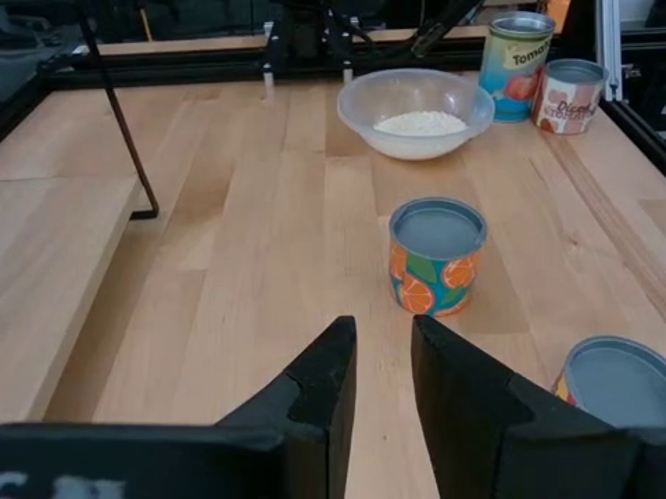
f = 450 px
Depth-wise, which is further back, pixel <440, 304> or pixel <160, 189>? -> pixel <160, 189>
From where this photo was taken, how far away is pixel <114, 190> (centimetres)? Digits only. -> 37
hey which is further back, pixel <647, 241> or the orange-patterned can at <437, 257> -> pixel <647, 241>
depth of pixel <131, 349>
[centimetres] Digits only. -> 31
